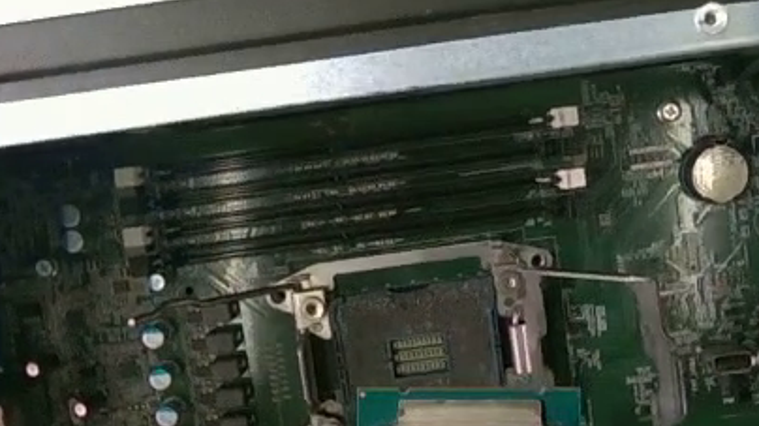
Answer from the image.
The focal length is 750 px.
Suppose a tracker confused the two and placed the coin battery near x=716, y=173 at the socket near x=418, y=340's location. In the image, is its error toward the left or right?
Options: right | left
left
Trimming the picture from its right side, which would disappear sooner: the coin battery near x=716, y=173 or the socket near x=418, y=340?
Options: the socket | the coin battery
the coin battery
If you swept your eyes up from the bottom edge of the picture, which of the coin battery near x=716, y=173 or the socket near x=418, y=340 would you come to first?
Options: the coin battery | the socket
the socket
